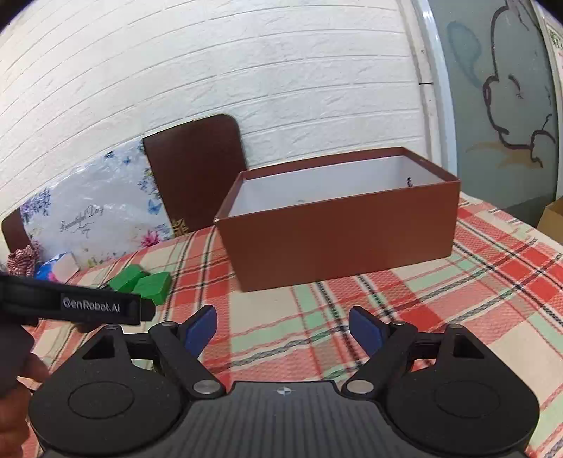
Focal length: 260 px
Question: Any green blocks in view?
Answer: Yes.

